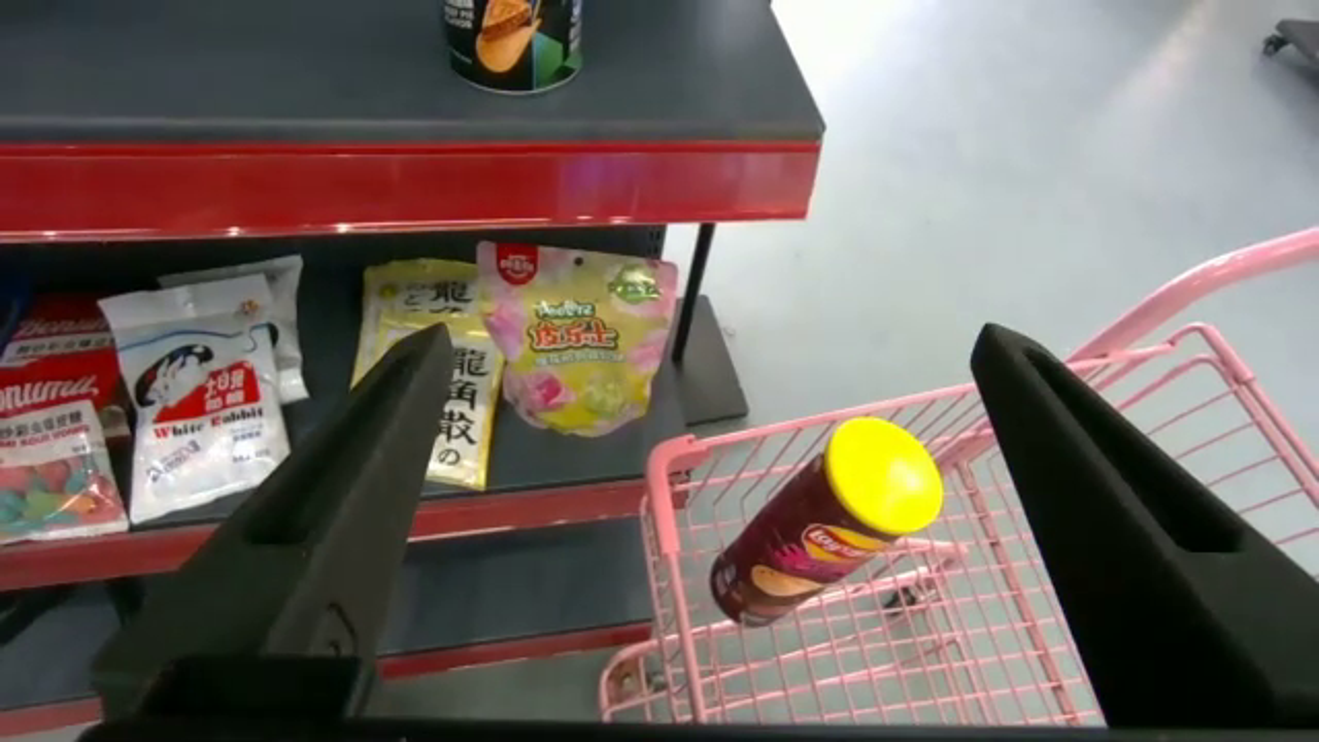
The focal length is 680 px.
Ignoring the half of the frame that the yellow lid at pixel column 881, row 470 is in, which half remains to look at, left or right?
Left.
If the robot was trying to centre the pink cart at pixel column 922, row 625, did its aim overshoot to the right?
No.
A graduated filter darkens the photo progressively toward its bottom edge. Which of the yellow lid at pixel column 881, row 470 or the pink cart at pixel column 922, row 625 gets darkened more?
The pink cart.
